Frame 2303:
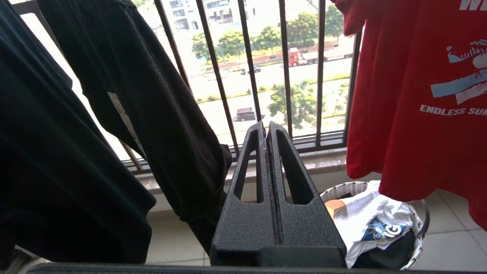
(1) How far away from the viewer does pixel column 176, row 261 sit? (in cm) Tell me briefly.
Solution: Its depth is about 108.7 cm.
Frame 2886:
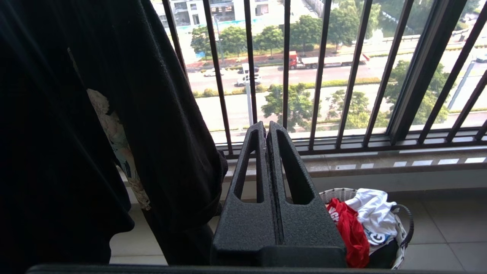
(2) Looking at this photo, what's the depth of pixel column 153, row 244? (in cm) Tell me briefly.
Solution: Depth: 109.6 cm.
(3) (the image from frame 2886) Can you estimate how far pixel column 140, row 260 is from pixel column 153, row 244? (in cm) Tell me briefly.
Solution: Close to 7.5 cm.
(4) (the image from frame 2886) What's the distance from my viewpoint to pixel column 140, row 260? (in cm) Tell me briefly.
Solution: Approximately 106.0 cm.
